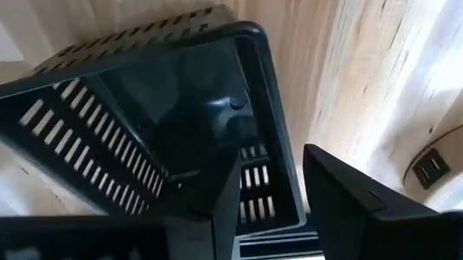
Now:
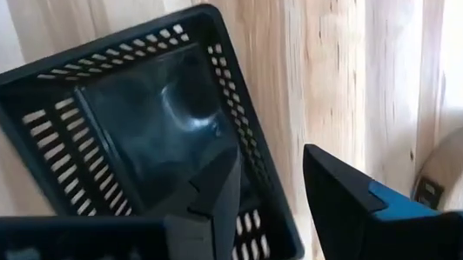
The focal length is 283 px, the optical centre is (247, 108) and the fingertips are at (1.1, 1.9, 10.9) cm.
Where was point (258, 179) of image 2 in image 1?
[270, 137]
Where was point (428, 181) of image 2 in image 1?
[436, 154]
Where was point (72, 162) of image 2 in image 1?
[76, 135]
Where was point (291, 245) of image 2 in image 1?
[295, 218]
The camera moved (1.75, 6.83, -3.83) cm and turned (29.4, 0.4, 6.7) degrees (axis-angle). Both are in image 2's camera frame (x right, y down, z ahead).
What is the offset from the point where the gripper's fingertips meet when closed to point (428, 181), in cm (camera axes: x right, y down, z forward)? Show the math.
Same point in image 1: (436, 154)
Lens distortion: small
With the camera's turn undone = (436, 154) rotated by (-29.4, -0.4, -6.7) degrees = (491, 301)
Shift in y = 301 − 181 = 120 px
Pixels from centre = 301 − 108 = 193 px
Depth = (focal length × move down − pixels from centre × move ahead) / shift = (283 × 6.83 − 193 × (-3.83)) / 120 = (1932.89 − (-739.19)) / 120 = 2672.08 / 120 = 22.3 cm
Right of the camera ≈ 14.5 cm
Down from the camera ≈ 5.8 cm
From the fingertips = (right, down, depth) − fingertips = (14.5, 5.8, 22.3) − (1.1, 1.9, 10.9) = (13.4, 3.9, 11.4) cm
If I closed now, would that point be between the fingertips? no
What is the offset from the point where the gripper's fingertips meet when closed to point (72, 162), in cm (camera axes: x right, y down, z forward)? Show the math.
Same point in image 1: (76, 135)
Lens distortion: small
With the camera's turn undone = (76, 135) rotated by (-29.4, -0.4, -6.7) degrees = (47, 333)
Shift in y = 333 − 162 = 171 px
Pixels from centre = 333 − 108 = 225 px
Depth = (focal length × move down − pixels from centre × move ahead) / shift = (283 × 6.83 − 225 × (-3.83)) / 171 = (1932.89 − (-861.75)) / 171 = 2794.64 / 171 = 16.3 cm
Right of the camera = (x − centre x) × depth / focal length = (72 − 247) × 16.3 / 283 = -10.1 cm
Down from the camera = (y − centre y) × depth / focal length = (162 − 108) × 16.3 / 283 = 3.1 cm
From the fingertips = (right, down, depth) − fingertips = (-10.1, 3.1, 16.3) − (1.1, 1.9, 10.9) = (-11.2, 1.2, 5.4) cm
If I closed now, would that point be between the fingertips? no
